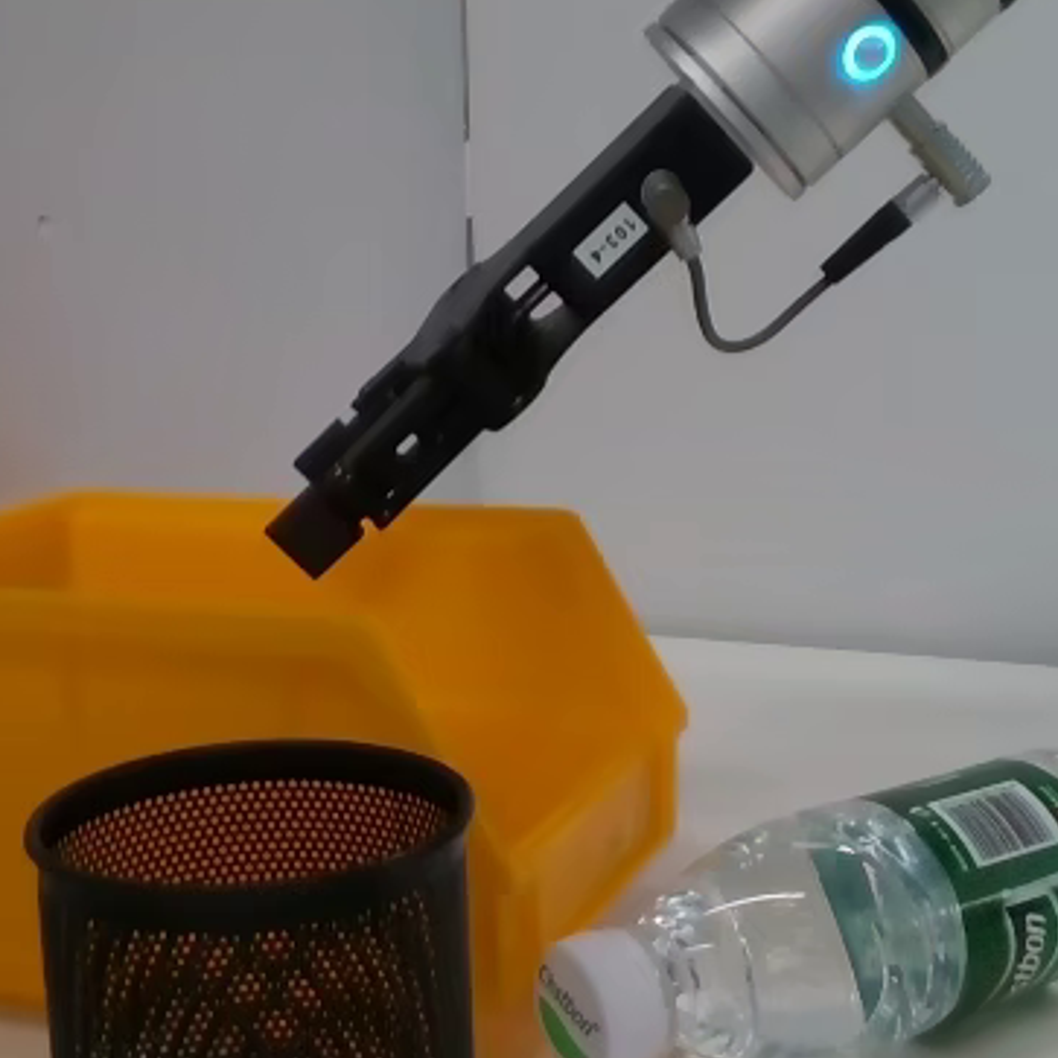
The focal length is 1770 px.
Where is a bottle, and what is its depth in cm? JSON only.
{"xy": [855, 925], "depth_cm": 41.8}
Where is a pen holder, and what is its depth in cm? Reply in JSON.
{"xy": [255, 902], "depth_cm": 29.3}
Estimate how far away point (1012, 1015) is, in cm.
46.0
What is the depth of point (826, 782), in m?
0.642
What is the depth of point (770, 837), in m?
0.437
